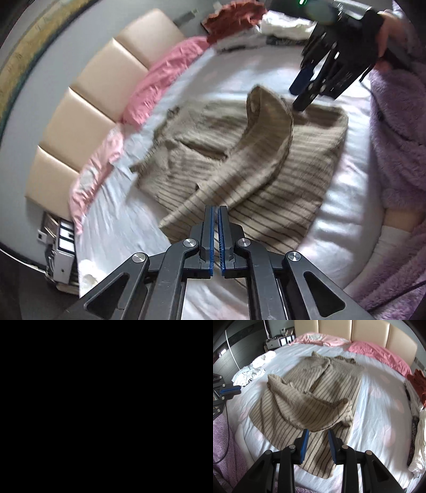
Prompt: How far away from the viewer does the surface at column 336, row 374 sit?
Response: ~316 mm

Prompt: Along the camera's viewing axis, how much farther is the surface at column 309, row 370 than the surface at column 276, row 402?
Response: ~84 mm

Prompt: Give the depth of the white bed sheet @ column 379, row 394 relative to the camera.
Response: ~273 mm

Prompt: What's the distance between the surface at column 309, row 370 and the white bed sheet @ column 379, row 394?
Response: ~315 mm

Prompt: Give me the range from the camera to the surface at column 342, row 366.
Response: ~351 mm

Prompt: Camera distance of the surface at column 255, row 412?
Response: ~255 mm

